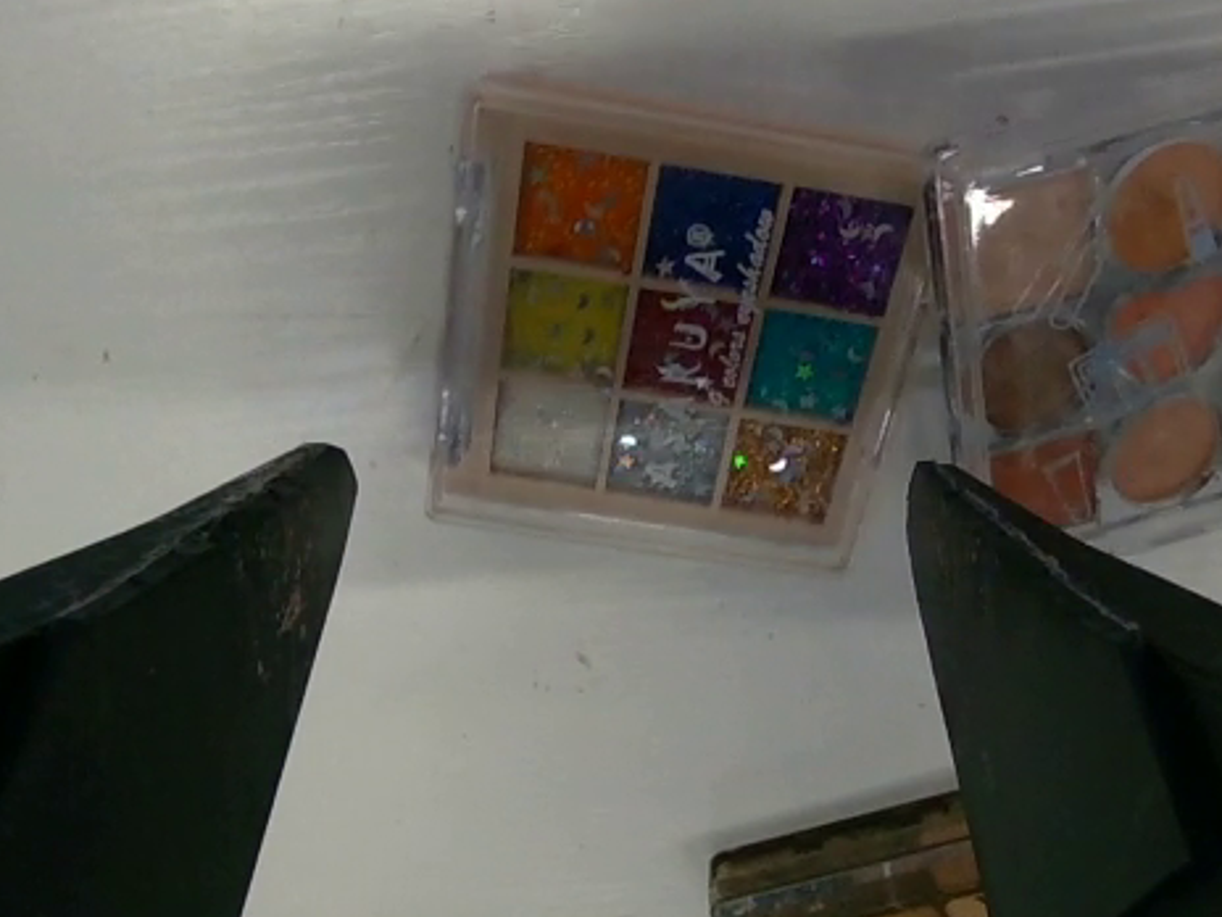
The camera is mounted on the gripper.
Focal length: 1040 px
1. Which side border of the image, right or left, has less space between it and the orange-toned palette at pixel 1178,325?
Right
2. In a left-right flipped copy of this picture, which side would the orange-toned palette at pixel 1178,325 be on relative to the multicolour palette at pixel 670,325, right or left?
Left
